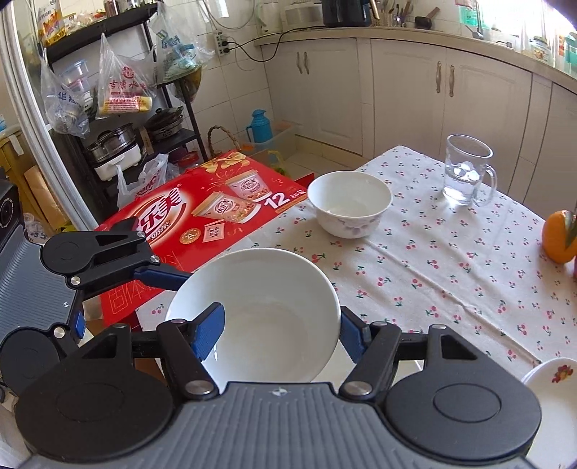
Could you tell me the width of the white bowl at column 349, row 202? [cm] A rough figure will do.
10 cm.

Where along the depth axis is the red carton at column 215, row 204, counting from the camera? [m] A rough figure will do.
0.51 m.

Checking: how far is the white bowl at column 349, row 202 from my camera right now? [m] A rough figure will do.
0.37 m.

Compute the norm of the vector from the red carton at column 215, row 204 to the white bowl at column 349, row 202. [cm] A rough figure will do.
26 cm.

